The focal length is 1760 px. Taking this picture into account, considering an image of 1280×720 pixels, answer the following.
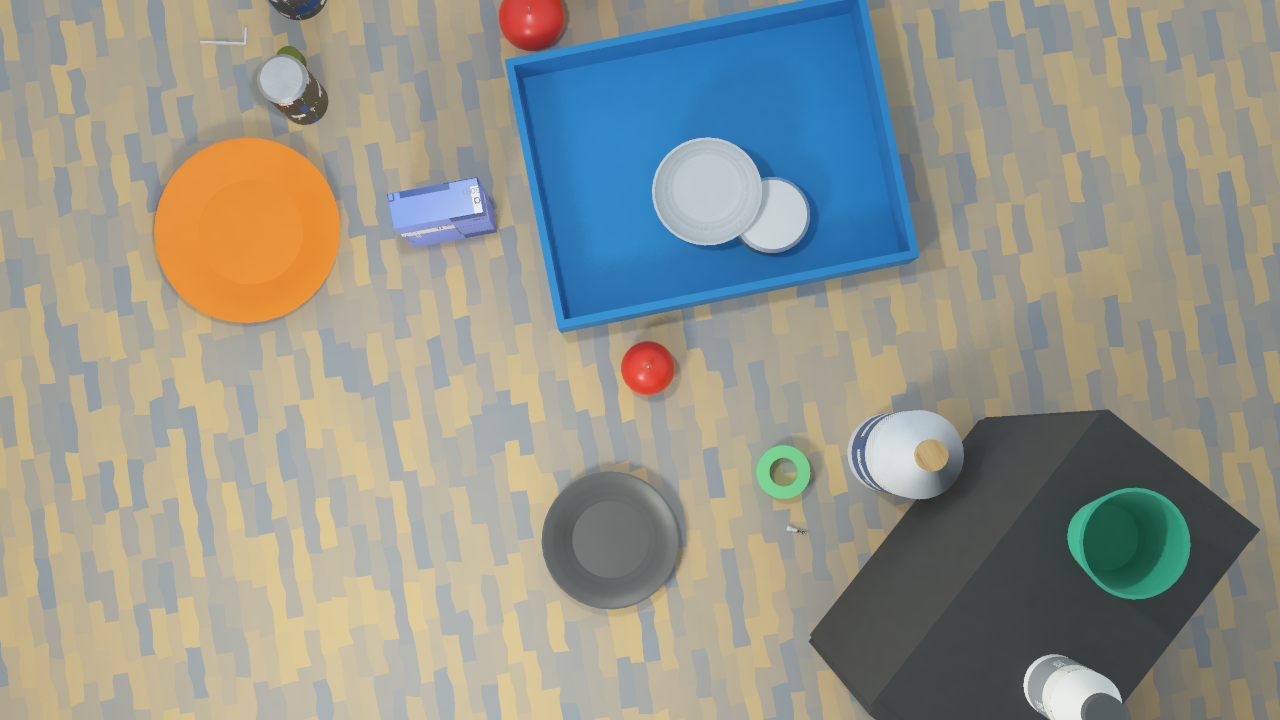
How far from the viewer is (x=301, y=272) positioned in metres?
1.968

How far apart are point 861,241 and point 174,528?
0.835 metres

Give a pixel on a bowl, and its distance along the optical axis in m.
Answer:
[707,191], 1.940 m

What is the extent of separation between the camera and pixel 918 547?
68.78 inches

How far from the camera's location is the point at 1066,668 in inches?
53.66

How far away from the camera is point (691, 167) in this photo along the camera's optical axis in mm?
1932

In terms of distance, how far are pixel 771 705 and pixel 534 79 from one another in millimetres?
751

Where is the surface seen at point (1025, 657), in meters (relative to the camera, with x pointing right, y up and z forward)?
(0.316, -0.244, 1.441)

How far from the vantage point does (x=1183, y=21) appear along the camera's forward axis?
78.35 inches

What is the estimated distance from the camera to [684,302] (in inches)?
74.84

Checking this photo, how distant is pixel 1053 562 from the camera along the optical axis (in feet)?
4.739

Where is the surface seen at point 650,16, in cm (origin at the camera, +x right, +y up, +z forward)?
(1.2, 39.0, 199.1)

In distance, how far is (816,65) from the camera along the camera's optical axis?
198.5 centimetres

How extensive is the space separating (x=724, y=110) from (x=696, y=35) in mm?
93

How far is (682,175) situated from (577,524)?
40.5cm

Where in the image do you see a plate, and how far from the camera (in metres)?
(247,230), 1.976 metres
